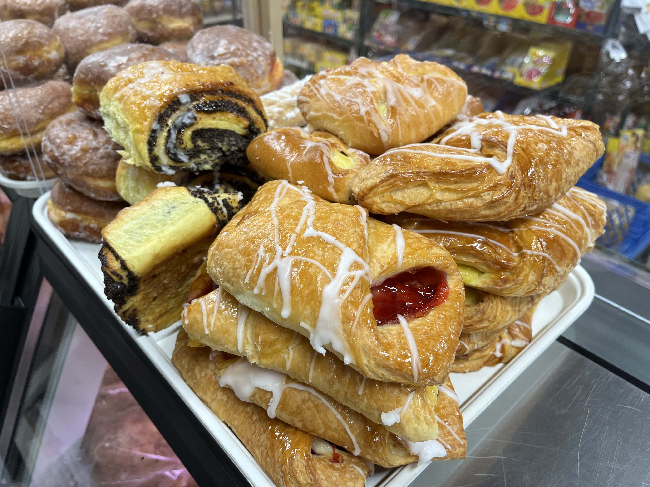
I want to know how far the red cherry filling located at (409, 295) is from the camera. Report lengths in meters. 0.284m
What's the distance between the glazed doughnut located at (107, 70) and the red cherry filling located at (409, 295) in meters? 0.263m
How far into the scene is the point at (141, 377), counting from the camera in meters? 0.359m
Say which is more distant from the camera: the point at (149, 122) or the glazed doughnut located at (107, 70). the glazed doughnut located at (107, 70)
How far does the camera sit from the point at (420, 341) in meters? 0.250m
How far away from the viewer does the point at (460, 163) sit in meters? 0.291m
